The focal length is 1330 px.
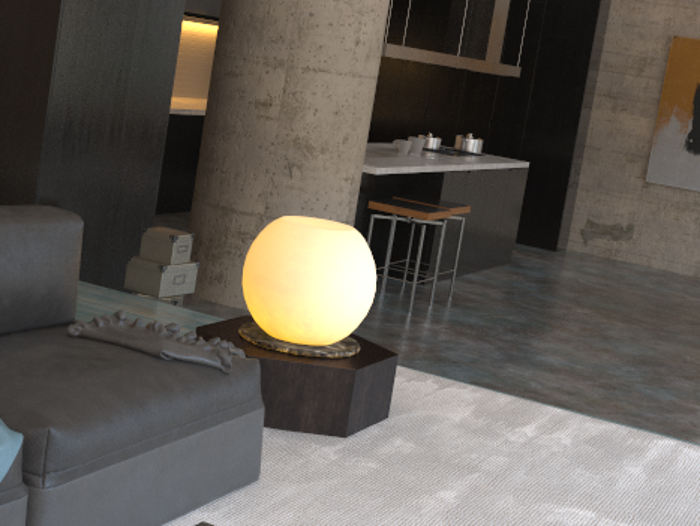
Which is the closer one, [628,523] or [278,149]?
[628,523]

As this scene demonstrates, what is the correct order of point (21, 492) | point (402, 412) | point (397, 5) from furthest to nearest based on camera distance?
1. point (397, 5)
2. point (402, 412)
3. point (21, 492)

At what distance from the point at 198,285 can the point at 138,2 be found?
2.63m

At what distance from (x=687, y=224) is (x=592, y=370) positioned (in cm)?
567

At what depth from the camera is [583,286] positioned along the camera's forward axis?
38.0 feet

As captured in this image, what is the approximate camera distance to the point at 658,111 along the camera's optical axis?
44.1 feet

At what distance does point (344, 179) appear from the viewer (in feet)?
27.8

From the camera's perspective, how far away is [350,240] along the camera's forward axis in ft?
14.6

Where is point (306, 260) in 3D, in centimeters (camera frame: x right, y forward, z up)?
(-14, 437, 1)

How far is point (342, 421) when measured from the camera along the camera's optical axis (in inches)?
172

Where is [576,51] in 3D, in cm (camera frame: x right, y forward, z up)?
(229, 1338, 214)

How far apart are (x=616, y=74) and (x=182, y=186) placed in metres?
4.73

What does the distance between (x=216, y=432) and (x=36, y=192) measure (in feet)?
8.84

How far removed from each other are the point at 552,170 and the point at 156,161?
751cm

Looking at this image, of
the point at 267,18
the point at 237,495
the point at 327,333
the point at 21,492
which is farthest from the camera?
the point at 267,18

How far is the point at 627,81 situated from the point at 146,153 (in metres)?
8.07

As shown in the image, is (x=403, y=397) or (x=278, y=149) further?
(x=278, y=149)

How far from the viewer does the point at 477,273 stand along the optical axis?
11378 mm

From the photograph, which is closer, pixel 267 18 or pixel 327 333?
pixel 327 333

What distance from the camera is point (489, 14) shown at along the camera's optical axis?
37.1 feet

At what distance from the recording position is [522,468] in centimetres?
435

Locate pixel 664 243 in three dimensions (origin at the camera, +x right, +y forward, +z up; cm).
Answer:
(321, 1358, 20)

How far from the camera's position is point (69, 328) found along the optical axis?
141 inches
